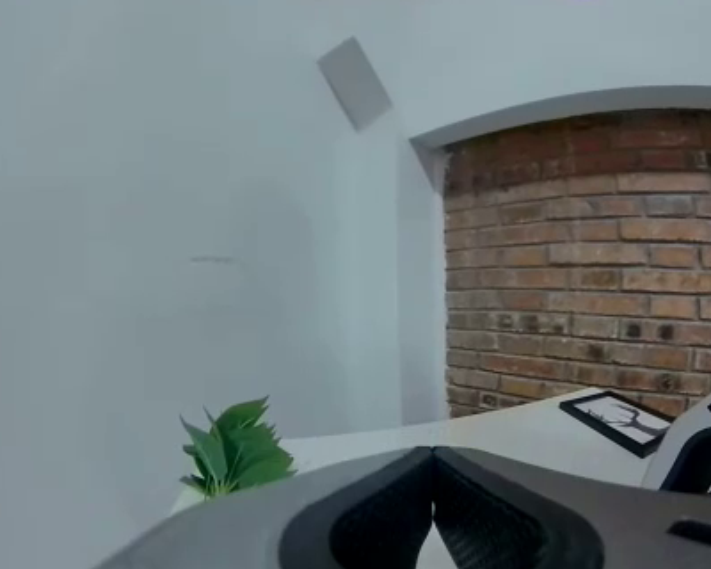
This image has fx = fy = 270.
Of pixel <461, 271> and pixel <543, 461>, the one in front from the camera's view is pixel <543, 461>.
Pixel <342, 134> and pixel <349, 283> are 43.0 cm apart.
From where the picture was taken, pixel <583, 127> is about 48.1 cm away.
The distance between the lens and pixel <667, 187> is 33.7 cm.
